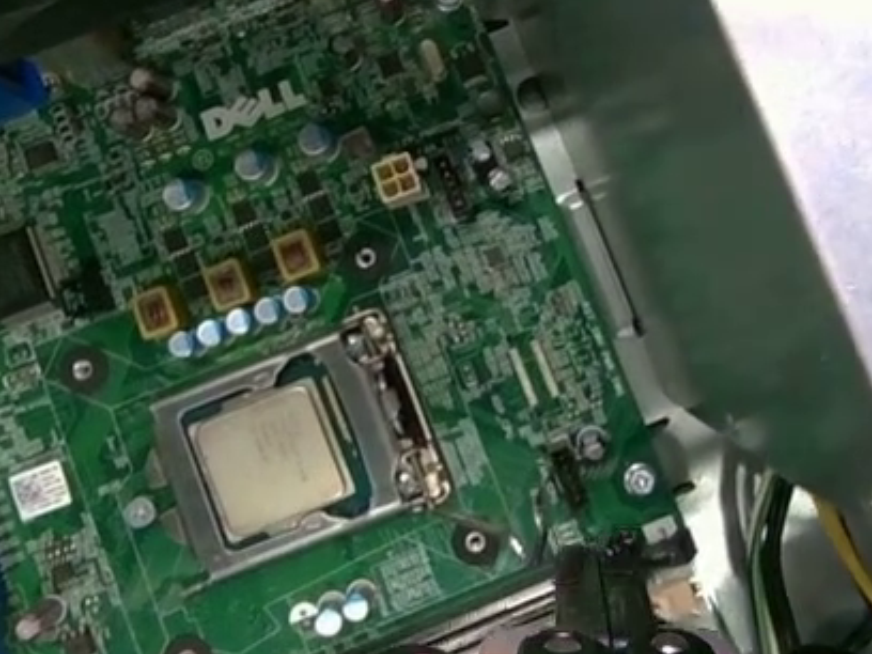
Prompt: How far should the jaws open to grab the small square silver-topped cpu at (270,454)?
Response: 3.3 centimetres

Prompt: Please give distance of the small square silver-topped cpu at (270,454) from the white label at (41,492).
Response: 5.9 centimetres

